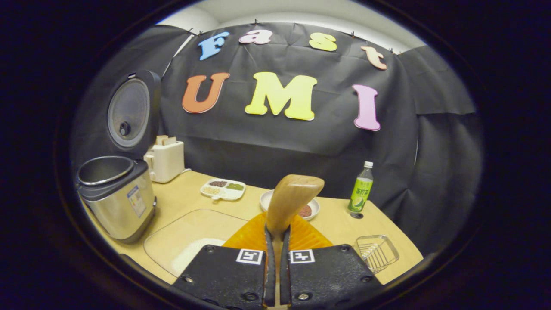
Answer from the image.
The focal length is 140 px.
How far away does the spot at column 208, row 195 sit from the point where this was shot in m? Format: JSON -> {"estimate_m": 0.438}
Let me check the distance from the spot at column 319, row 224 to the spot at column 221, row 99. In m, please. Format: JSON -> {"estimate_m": 0.798}
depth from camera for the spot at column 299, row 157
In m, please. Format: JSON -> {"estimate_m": 0.678}
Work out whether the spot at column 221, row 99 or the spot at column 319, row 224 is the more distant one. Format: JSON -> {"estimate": "spot at column 221, row 99"}
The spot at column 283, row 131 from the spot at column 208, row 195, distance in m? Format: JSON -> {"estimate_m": 0.478}
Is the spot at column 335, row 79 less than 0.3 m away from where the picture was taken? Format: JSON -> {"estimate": false}
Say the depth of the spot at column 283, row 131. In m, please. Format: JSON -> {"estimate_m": 0.675}
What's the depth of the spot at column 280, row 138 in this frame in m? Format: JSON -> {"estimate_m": 0.680}
